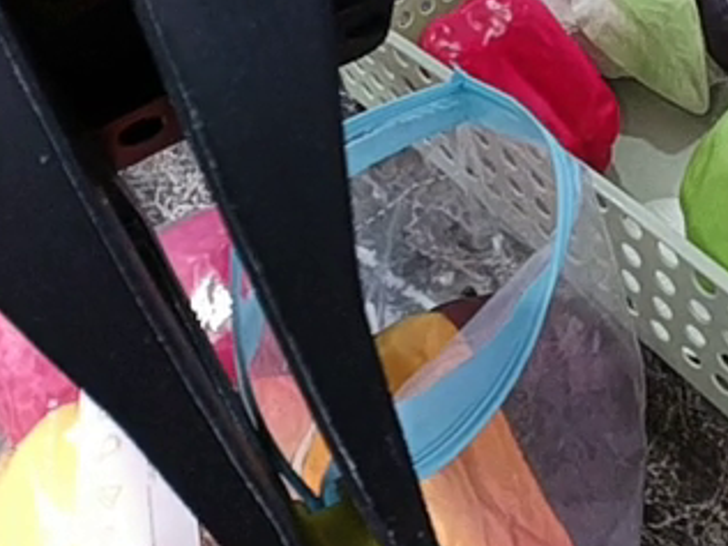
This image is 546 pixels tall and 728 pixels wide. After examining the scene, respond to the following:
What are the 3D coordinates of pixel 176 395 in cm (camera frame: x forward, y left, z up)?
(7.2, 1.7, -1.1)

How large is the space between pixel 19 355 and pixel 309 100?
8.62 inches

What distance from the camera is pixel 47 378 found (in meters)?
0.25

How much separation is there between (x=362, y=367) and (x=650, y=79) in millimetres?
288

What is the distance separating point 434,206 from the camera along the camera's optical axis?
340mm

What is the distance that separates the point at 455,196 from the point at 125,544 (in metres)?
0.20

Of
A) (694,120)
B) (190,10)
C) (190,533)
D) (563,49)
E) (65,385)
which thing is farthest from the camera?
(694,120)

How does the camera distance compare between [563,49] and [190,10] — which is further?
[563,49]

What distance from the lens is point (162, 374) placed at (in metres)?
0.07

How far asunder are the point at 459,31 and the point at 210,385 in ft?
0.83

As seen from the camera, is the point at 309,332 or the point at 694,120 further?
the point at 694,120

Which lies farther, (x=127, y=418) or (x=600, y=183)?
(x=600, y=183)

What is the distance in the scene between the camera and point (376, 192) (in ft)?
1.15

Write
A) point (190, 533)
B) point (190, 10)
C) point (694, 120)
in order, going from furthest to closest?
1. point (694, 120)
2. point (190, 533)
3. point (190, 10)

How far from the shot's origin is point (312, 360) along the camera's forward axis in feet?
0.25

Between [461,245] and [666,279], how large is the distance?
0.11 metres

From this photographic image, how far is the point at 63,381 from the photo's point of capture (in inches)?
9.58

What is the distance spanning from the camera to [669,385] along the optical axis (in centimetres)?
27.0

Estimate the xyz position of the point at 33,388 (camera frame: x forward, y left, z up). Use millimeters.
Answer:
(246, 110, -39)

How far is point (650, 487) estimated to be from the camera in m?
0.25

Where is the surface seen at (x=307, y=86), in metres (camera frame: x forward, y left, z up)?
(0.071, 0.005, 0.017)

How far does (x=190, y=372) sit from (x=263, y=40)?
0.03 m

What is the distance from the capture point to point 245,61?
6.9 cm
